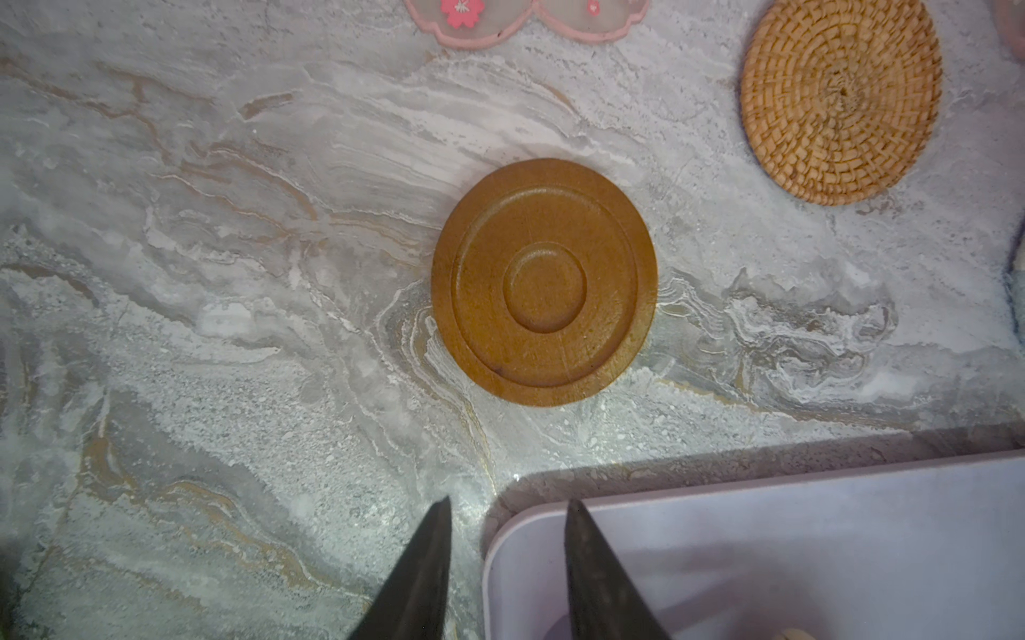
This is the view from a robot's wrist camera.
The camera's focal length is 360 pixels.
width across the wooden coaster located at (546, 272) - 10.8 cm
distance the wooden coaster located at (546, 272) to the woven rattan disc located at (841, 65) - 17.8 cm
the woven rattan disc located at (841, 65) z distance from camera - 18.0 cm
